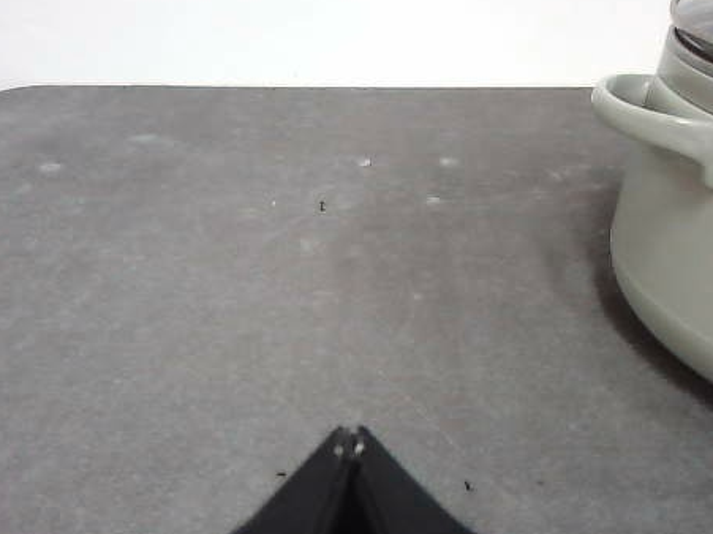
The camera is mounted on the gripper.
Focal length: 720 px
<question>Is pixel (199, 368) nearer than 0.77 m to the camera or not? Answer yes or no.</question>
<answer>yes</answer>
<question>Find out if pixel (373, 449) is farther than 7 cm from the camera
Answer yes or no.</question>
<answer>yes</answer>
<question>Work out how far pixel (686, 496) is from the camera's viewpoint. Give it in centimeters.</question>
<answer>about 26.8 cm</answer>
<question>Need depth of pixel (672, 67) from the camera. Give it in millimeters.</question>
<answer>about 303 mm</answer>
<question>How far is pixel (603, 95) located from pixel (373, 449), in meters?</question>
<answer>about 0.225 m</answer>
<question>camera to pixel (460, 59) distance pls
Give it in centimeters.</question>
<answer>about 72.2 cm</answer>
